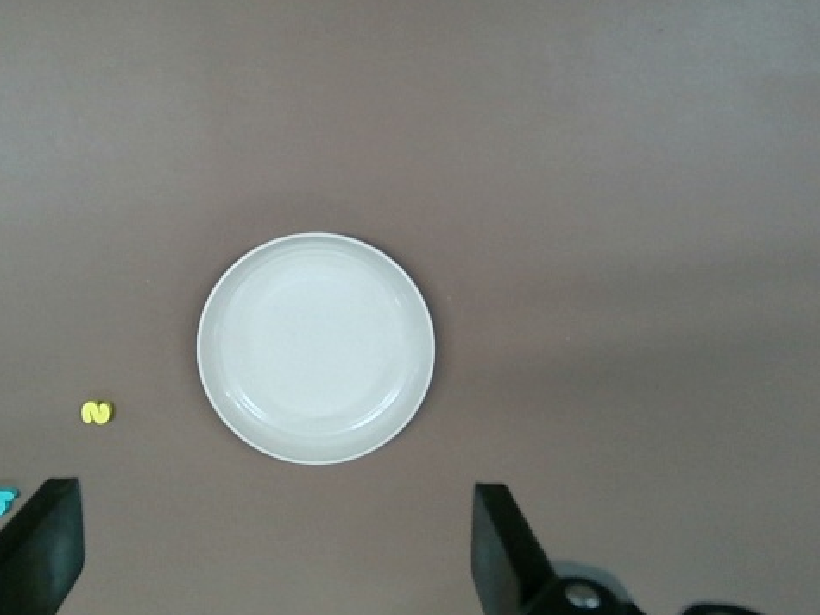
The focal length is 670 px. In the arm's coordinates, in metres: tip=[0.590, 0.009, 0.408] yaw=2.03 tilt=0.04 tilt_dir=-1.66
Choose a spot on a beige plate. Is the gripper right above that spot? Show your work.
Beige plate: at (318, 346)
Going straight down, the gripper lands at: (326, 279)
Error right in the picture ~ -0.007 m
Error up in the picture ~ -0.058 m
Picture right, in the arm's axes = (cos(yaw), sin(yaw)) = (cos(2.03), sin(2.03)) = (-0.443, 0.896)
Picture up, in the arm's axes = (-sin(yaw), cos(yaw)) = (-0.896, -0.443)
Move = error right * picture right + error up * picture up = -0.007 * (-0.443, 0.896) + (-0.058) * (-0.896, -0.443) = (0.055, 0.019) m
Goal = tip + move = (0.590, 0.009) + (0.055, 0.019) = (0.645, 0.028) m
Length of the move = sqrt(0.055**2 + 0.019**2) = 0.058 m
Lined up (within 0.02 m)? 0.058 >= 0.02, so no
